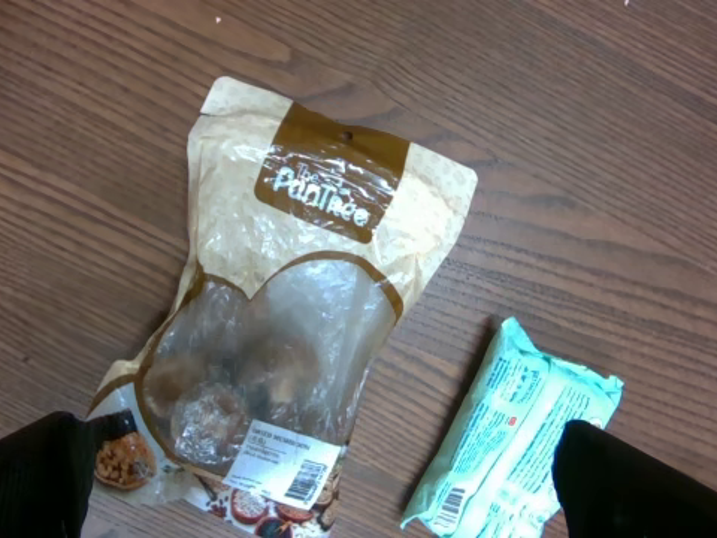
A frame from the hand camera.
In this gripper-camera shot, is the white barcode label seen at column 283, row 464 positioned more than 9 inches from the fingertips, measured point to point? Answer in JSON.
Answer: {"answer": false}
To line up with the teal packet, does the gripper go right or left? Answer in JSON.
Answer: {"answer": "right"}
